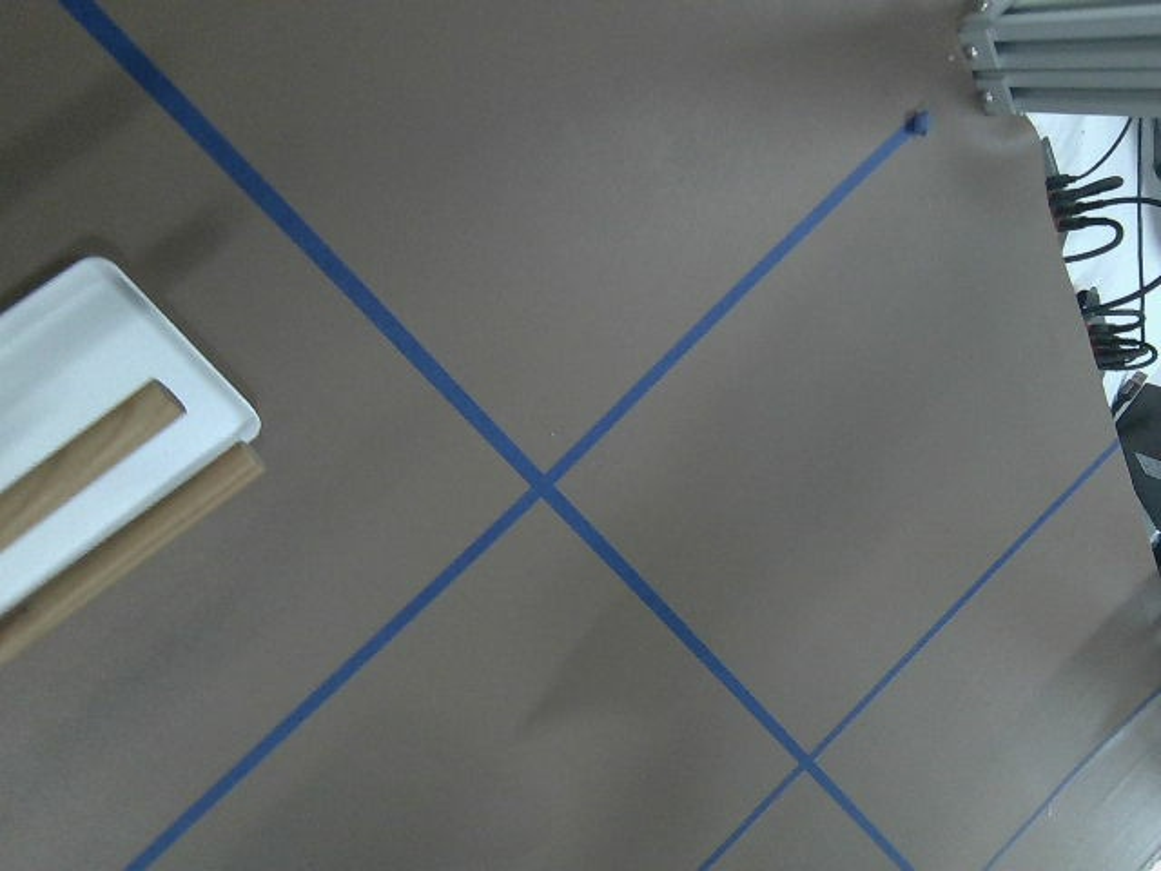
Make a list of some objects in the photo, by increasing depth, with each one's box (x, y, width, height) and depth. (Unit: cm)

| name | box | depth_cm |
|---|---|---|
| wooden block | [0, 381, 185, 169] | 25.8 |
| wooden block | [0, 443, 263, 223] | 30.1 |
| white tray | [0, 258, 259, 355] | 36.2 |

